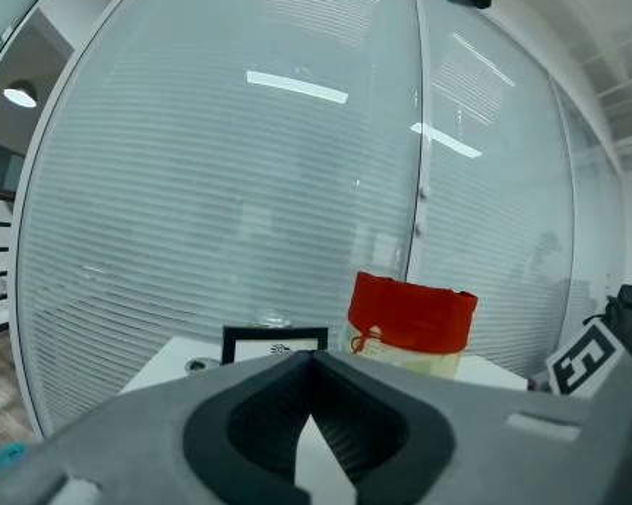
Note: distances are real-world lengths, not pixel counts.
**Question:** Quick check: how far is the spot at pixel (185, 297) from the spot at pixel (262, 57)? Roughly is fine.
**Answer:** The straight-line distance between the spot at pixel (185, 297) and the spot at pixel (262, 57) is 62 cm.

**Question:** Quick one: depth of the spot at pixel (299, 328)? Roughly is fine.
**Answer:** The scene depth at the spot at pixel (299, 328) is 30 cm.

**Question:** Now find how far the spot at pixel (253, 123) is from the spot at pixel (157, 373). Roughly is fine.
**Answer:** The estimated distance from the spot at pixel (253, 123) to the spot at pixel (157, 373) is 52 cm.

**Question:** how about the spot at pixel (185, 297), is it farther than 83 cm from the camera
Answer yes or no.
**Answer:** no

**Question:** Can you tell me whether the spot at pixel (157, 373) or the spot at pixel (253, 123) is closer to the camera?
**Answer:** From the camera's viewpoint, the closer of the spot at pixel (157, 373) and the spot at pixel (253, 123) is the spot at pixel (157, 373).

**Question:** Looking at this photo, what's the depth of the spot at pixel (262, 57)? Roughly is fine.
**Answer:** The photo places the spot at pixel (262, 57) at a depth of 45 cm.

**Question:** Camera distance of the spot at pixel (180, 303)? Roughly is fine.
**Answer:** The spot at pixel (180, 303) appears at a camera distance of 43 cm.

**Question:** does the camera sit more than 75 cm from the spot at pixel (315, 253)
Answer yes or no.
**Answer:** no

